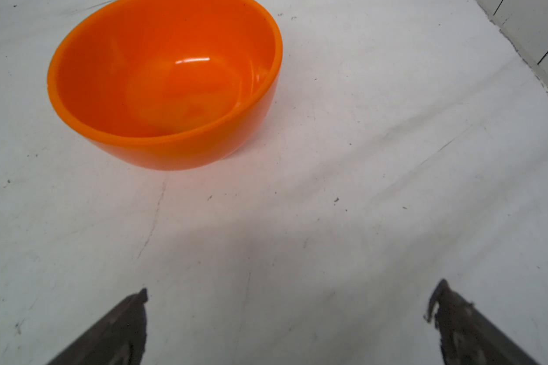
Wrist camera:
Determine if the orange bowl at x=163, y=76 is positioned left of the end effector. Yes
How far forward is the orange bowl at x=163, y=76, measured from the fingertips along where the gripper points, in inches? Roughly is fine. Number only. 5
